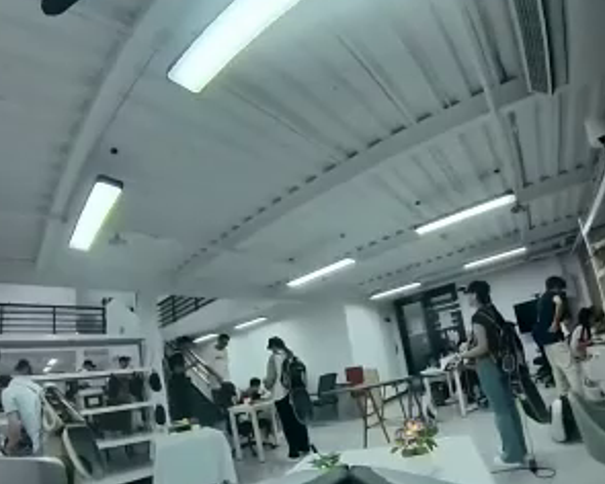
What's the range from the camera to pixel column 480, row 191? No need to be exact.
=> 366 cm
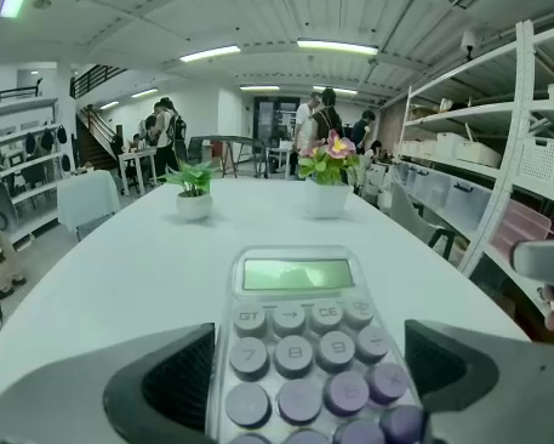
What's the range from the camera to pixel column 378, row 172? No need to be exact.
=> 322 cm
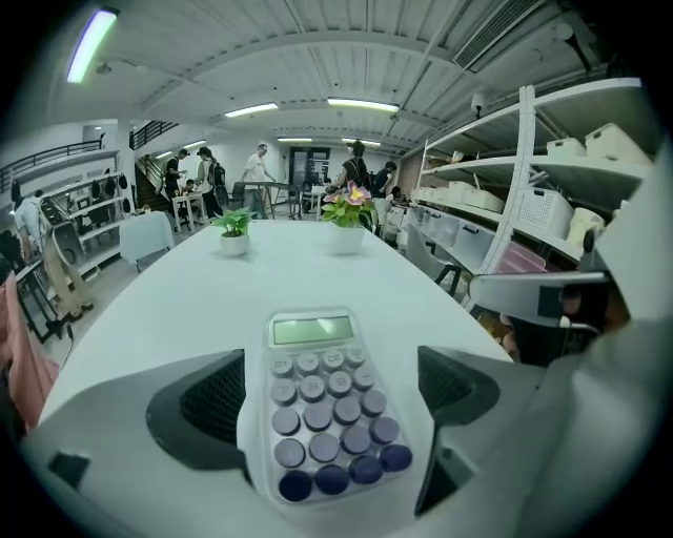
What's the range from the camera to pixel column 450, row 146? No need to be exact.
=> 159 cm
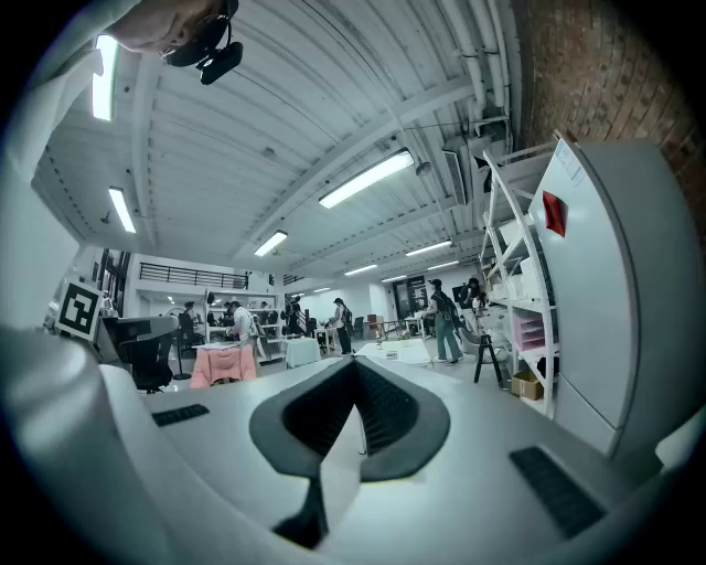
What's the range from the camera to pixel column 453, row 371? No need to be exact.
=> 236 cm
